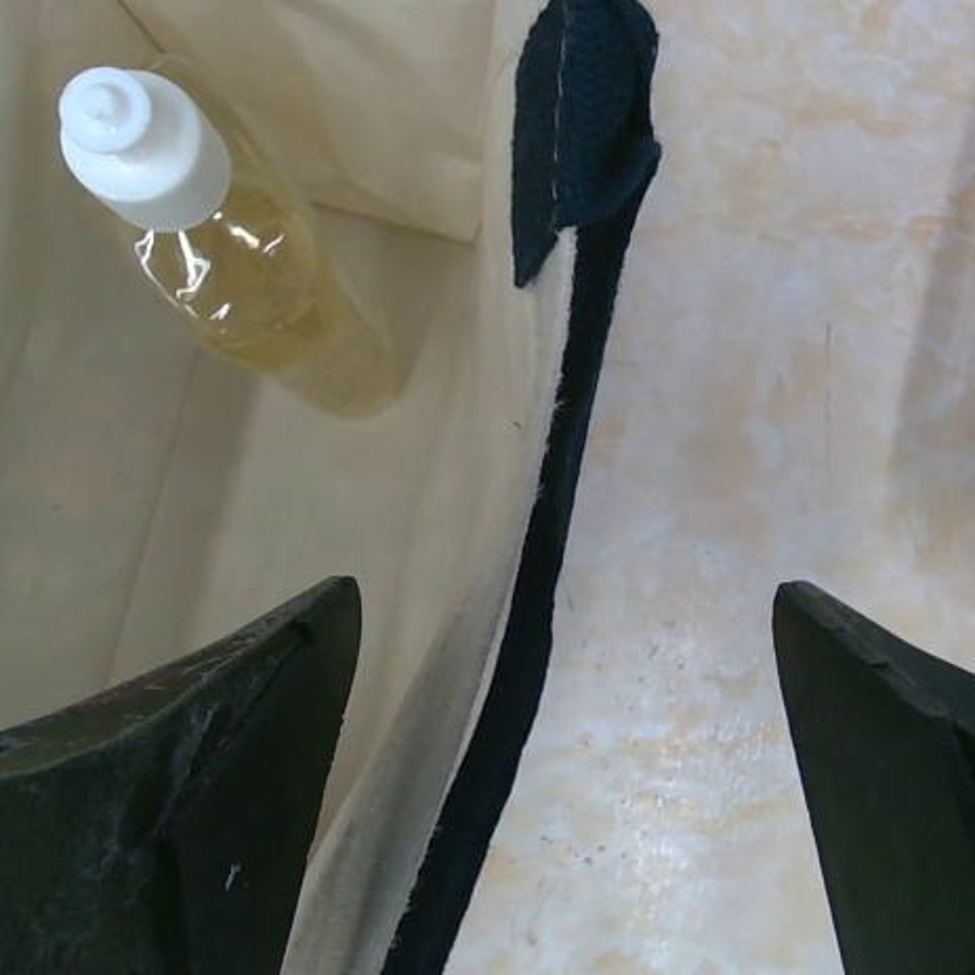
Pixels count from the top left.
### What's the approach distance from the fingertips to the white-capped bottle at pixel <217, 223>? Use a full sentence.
Ignoring sideways offset, the white-capped bottle at pixel <217, 223> is ahead of the fingertips along the approach axis by 10 centimetres.

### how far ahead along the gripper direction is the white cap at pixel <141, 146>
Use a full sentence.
In the pointing direction, the distance still to close between the jaws and the white cap at pixel <141, 146> is 8 centimetres.

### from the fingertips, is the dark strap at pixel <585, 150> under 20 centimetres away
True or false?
true

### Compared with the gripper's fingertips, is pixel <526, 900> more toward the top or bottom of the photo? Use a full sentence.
Pixel <526, 900> is nearer the bottom of the photo than the gripper's fingertips.

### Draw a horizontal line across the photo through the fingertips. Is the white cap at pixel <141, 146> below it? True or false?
False.

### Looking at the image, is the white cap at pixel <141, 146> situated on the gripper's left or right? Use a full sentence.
Aligning the TCP with the white cap at pixel <141, 146> requires a shift to the left.

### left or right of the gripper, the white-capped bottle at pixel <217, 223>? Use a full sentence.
For alignment with the white-capped bottle at pixel <217, 223>, the direction of travel is left.

